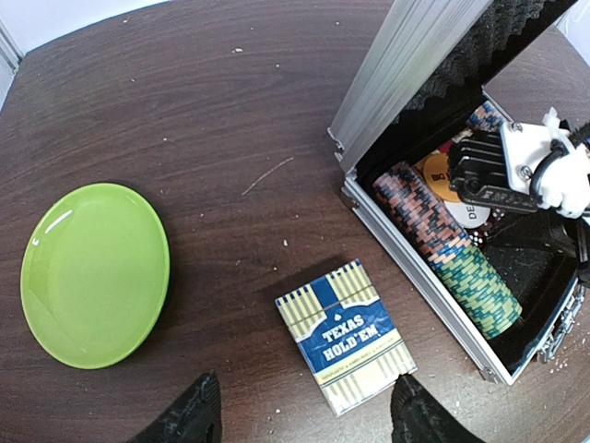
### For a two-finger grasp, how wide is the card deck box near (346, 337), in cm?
6.5

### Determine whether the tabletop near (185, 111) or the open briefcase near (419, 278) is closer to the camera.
open briefcase

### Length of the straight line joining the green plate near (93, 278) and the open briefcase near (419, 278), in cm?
25.7

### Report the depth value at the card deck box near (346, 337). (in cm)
19.6

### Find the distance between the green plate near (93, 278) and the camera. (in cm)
21.3

